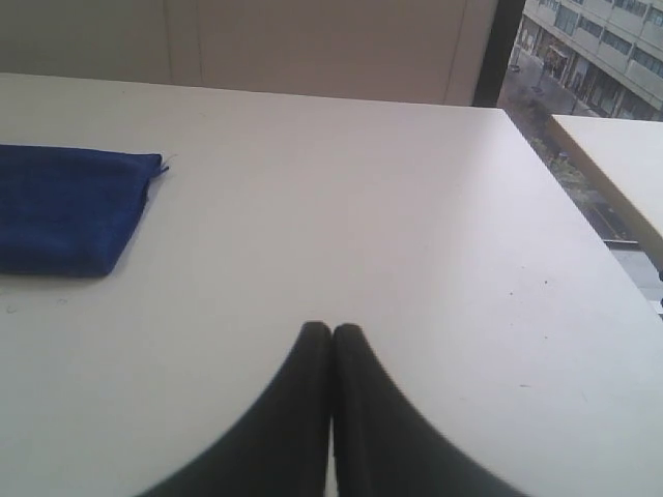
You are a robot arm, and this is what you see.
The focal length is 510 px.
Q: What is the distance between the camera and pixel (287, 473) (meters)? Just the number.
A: 0.063
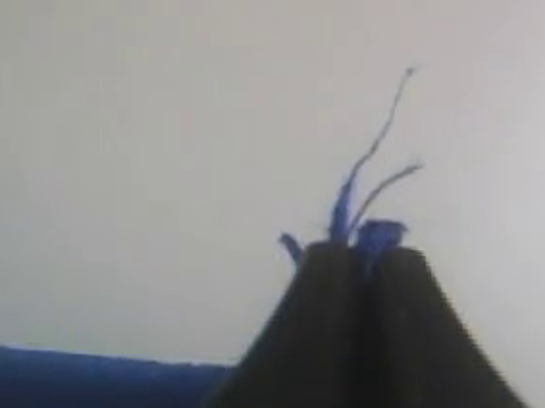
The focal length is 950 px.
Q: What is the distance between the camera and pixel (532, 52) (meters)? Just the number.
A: 0.564
